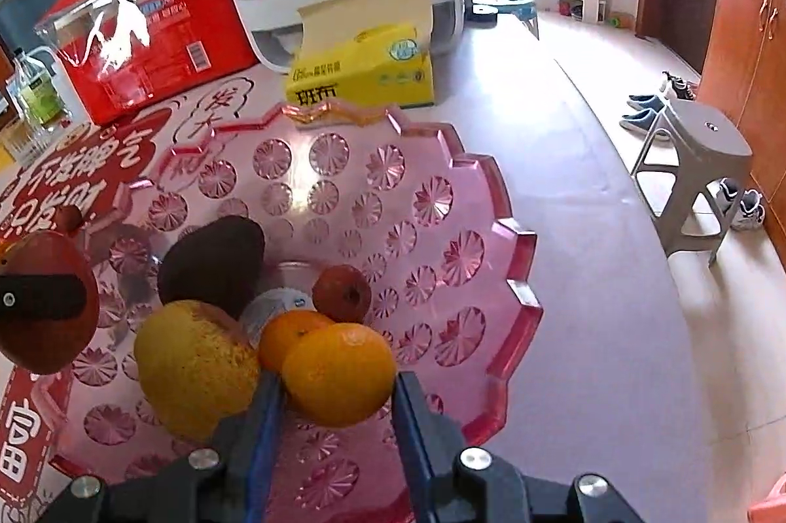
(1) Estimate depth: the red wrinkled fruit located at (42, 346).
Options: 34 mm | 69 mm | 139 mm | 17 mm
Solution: 139 mm
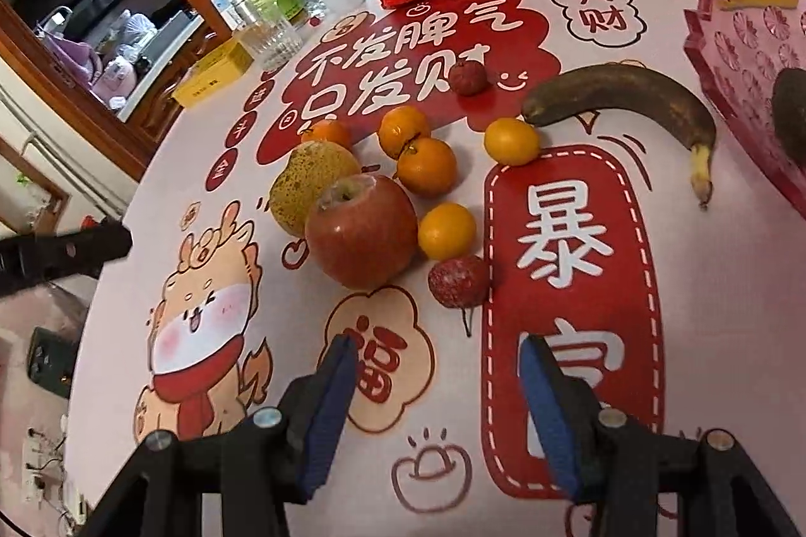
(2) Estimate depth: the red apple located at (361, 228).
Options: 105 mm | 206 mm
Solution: 206 mm
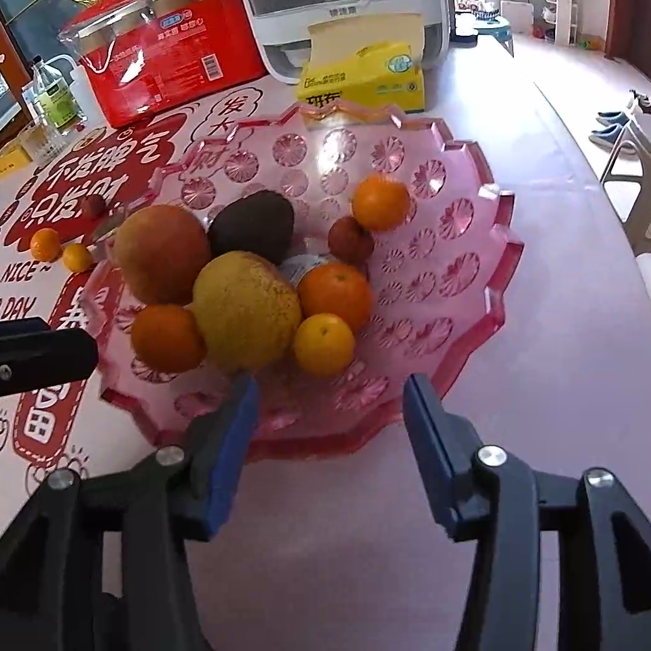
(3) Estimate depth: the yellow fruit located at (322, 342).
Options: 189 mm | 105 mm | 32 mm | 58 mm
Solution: 189 mm
